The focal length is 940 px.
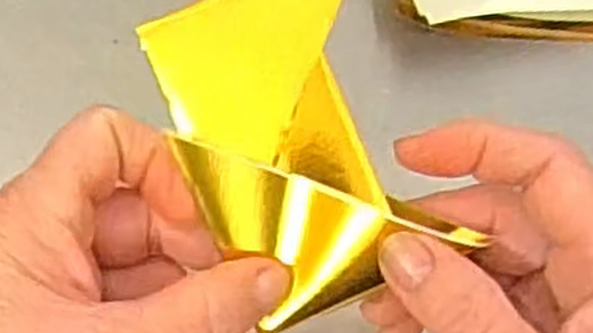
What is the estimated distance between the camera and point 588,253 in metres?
0.27

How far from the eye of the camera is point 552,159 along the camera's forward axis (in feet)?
0.92

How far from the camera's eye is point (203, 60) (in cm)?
28.9

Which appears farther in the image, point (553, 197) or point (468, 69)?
point (468, 69)

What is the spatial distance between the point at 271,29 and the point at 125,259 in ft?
0.27

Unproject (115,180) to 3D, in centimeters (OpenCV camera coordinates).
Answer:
(-5.4, 0.4, 27.8)

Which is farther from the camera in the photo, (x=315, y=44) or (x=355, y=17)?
(x=355, y=17)

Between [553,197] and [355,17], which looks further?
[355,17]

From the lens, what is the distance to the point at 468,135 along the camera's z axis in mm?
287

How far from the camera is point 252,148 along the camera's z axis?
28.6 centimetres

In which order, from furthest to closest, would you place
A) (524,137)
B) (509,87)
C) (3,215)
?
1. (509,87)
2. (524,137)
3. (3,215)

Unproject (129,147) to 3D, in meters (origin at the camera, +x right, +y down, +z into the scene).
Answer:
(-0.050, -0.006, 0.280)

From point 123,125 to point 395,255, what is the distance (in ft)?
0.29

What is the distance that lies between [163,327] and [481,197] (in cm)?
10.8

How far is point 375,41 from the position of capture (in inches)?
17.60

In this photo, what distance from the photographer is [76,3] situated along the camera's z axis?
40.9 cm

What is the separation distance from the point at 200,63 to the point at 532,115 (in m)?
0.20

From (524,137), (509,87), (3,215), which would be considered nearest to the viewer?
(3,215)

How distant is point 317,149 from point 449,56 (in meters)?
0.18

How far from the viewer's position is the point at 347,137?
0.29m

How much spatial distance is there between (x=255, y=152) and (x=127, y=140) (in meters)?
0.04

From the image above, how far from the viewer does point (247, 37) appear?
0.29 metres

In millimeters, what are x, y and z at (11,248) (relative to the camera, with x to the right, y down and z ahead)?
(-76, 22, 247)
